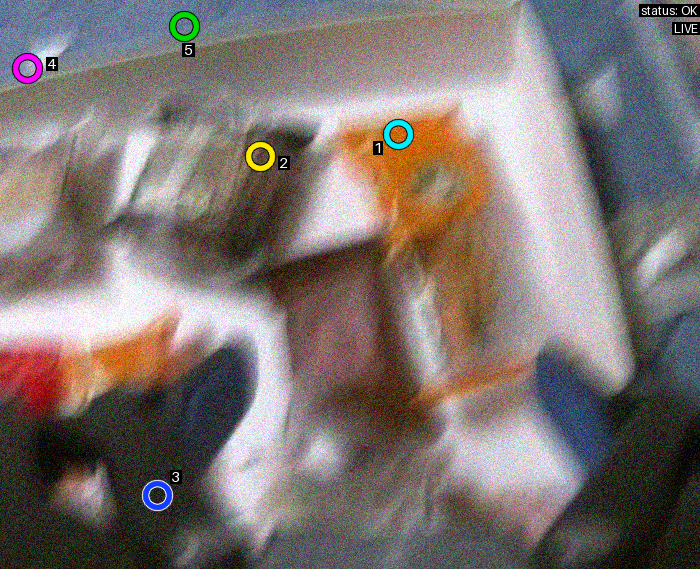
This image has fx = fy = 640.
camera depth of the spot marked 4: 36.6 centimeters.
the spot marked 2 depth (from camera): 26.7 centimeters.
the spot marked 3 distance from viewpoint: 6.9 centimeters.
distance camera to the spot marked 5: 35.6 centimeters.
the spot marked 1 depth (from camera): 26.6 centimeters.
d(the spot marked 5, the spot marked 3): 34.8 centimeters.
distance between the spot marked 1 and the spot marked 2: 6.0 centimeters.
